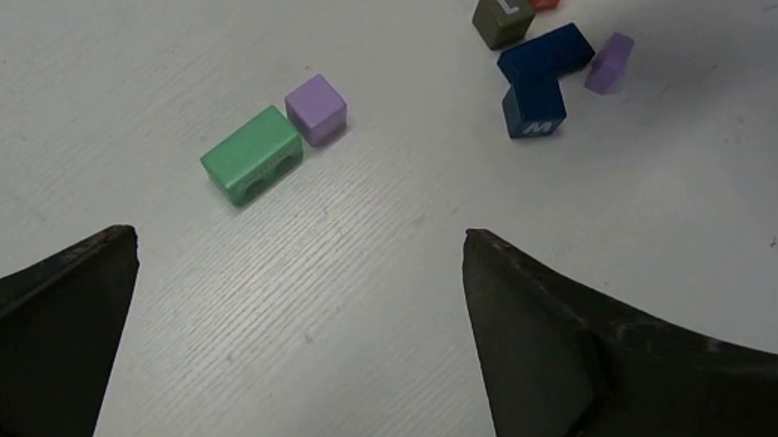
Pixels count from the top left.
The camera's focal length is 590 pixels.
To push the green block located at <261, 153> toward the blue cube located at <534, 110>, should I put my hand on the left or right side of the green block located at <261, 153>, as seen from the camera?
Answer: left
Would a gripper moving from the green block located at <261, 153> to the blue cube located at <534, 110> need to go leftward in the frame?
Answer: no
